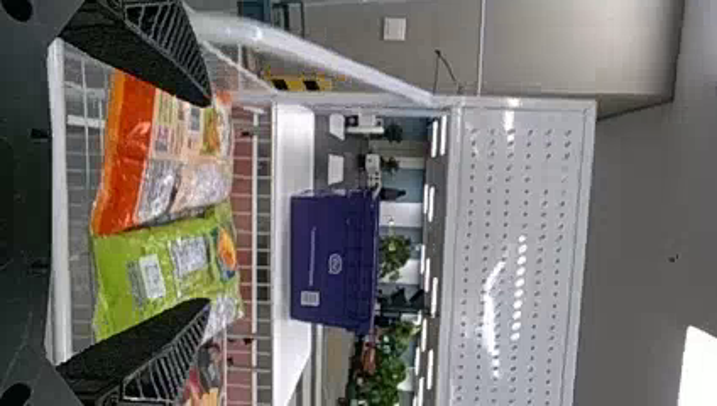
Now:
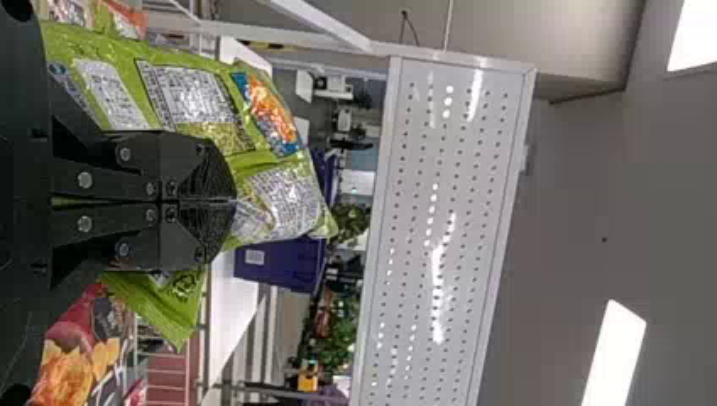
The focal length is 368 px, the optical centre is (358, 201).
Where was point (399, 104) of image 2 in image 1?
[464, 152]
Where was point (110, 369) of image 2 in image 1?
out of view
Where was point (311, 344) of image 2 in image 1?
[359, 383]
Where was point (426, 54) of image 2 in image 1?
[485, 102]
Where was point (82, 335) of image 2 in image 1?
[189, 391]
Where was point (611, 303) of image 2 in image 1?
[690, 329]
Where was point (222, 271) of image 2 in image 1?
[280, 313]
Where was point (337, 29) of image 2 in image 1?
[402, 89]
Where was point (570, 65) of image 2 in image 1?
[610, 83]
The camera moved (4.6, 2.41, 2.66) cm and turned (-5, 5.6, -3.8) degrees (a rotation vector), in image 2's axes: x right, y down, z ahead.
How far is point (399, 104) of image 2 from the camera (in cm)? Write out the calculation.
In image 1: (464, 152)
Lens distortion: small
With the camera's turn undone = (464, 152) rotated by (5, -5.6, 3.8) degrees = (431, 126)
Shift in x = 431 − 399 = 32 px
Pixels from centre = 431 − 358 = 73 px
Depth = (focal length × move right − pixels from centre × move ahead) ÷ shift = (368 × 4.6 − 73 × 2.66) ÷ 32 = (1692.8 − 194.18) ÷ 32 = 1498.62 ÷ 32 = 46.8 cm
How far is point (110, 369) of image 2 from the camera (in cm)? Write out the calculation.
In image 1: out of view, so can't triangulate
Estimated depth ≈ 42.3 cm
